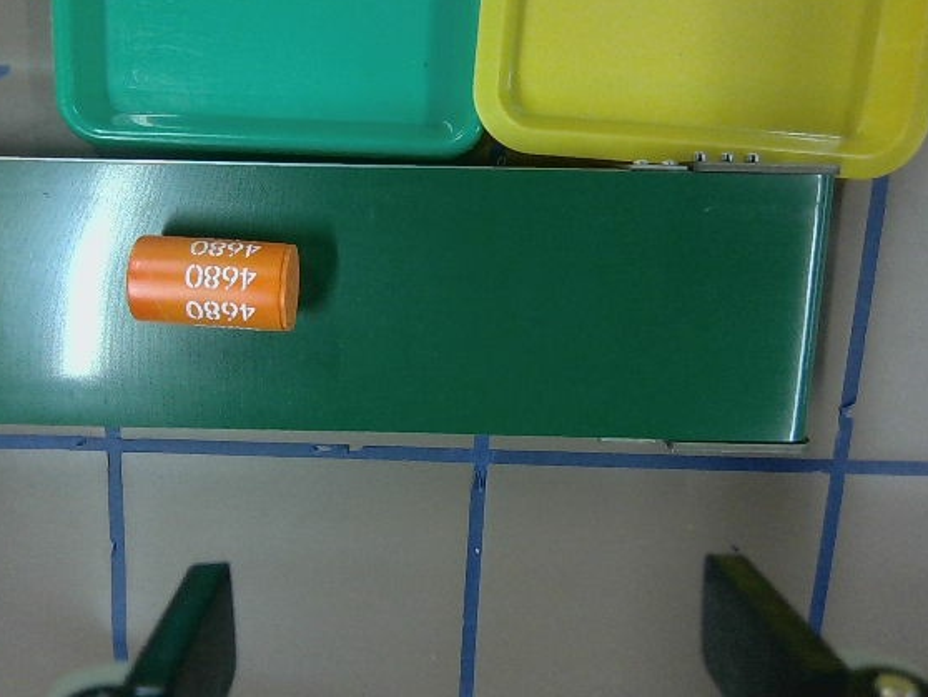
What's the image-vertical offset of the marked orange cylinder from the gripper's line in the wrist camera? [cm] That's 4.0 centimetres up, gripper frame.
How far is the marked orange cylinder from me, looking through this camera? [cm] Maybe 39.3 centimetres.
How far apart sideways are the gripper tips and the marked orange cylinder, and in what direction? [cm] Just about 12.4 centimetres left.
